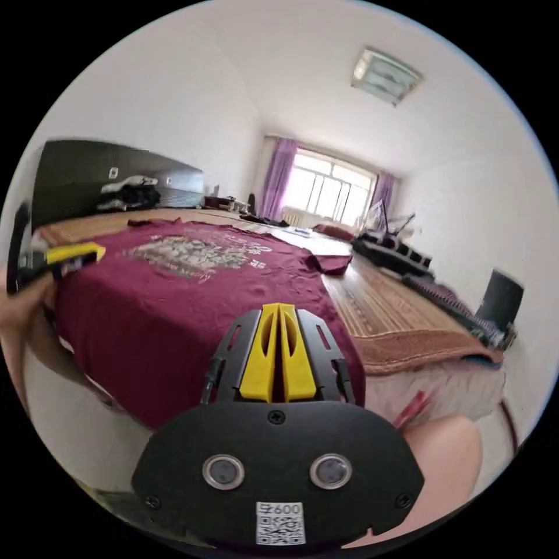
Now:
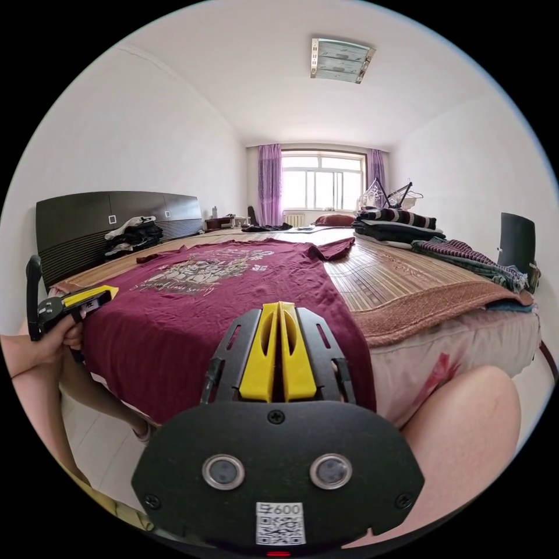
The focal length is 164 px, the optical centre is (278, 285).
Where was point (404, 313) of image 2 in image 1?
[395, 348]
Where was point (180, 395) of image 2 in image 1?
[164, 393]
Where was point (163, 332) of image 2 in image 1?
[152, 319]
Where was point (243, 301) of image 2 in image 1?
[242, 299]
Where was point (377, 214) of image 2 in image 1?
[379, 240]
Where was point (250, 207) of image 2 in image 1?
[251, 195]
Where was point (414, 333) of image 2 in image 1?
[402, 369]
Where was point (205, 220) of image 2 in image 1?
[205, 196]
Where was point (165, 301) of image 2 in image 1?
[154, 279]
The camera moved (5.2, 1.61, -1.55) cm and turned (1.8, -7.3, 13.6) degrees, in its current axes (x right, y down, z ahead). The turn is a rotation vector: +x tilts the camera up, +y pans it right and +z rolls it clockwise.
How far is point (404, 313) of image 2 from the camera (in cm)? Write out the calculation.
Match in image 1: (395, 348)
Lens distortion: too large to triangulate
Estimated depth ~ 21.6 cm
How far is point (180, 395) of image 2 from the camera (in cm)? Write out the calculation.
Match in image 1: (164, 393)
Lens distortion: too large to triangulate
Estimated depth ~ 18.4 cm
